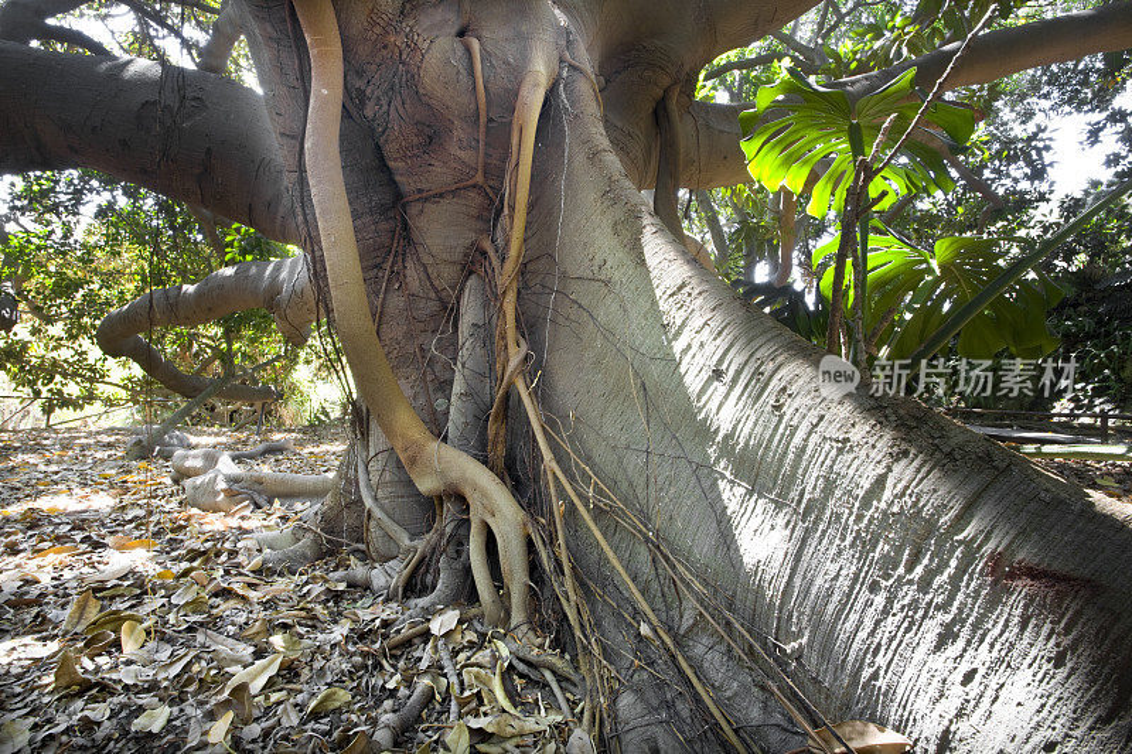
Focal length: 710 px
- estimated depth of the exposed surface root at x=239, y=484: 13.1 feet
